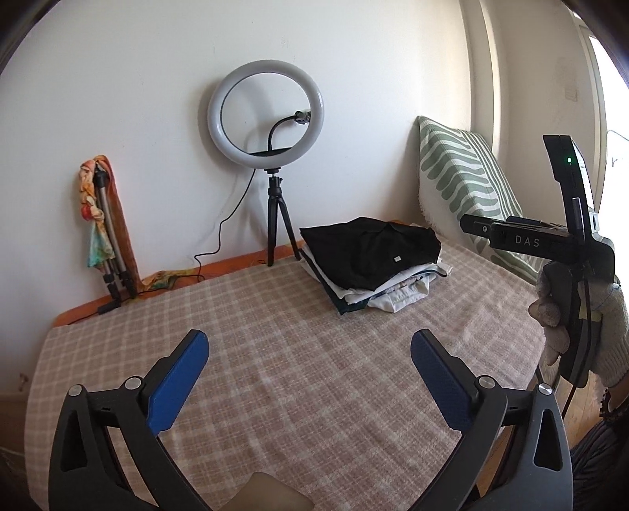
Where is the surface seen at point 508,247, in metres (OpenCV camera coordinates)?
(0.159, -0.010, 0.145)

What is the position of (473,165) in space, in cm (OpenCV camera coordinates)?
(62.6, -36.3, 72.0)

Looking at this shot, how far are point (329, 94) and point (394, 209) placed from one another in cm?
47.8

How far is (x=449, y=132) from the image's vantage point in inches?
28.46

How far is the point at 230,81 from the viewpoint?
37.1 cm

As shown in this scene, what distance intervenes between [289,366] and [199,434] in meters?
0.162

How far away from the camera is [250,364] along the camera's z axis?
32.3cm

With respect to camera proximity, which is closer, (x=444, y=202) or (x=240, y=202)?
(x=240, y=202)

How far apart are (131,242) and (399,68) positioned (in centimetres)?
95.7

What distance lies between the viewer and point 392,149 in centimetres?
71.8

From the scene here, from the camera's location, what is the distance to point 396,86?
61.2 centimetres

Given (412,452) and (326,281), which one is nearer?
(412,452)

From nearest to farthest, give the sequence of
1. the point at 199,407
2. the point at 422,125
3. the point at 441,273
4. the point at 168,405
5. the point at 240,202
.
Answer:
the point at 168,405, the point at 199,407, the point at 441,273, the point at 240,202, the point at 422,125

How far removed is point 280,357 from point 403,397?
0.608 feet

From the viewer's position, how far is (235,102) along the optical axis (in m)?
0.442

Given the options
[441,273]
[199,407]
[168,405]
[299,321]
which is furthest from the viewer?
[441,273]

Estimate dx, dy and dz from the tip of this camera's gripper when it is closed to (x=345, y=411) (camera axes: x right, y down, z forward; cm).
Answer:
(4.4, 15.4, 12.4)

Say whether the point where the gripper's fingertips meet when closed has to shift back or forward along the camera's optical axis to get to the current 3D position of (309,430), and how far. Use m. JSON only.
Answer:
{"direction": "forward", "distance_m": 0.103}

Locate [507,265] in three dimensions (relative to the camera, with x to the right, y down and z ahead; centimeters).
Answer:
(59.1, 1.8, 54.5)

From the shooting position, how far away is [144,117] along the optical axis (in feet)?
1.168

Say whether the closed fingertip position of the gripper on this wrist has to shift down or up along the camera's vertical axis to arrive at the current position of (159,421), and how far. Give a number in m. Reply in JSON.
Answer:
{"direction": "down", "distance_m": 0.018}

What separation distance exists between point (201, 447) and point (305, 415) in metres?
0.138

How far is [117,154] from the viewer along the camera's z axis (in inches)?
14.11

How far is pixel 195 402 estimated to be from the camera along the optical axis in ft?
0.841

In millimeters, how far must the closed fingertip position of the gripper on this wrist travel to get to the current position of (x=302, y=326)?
272

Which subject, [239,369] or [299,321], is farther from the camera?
[299,321]

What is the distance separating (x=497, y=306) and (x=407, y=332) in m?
0.241
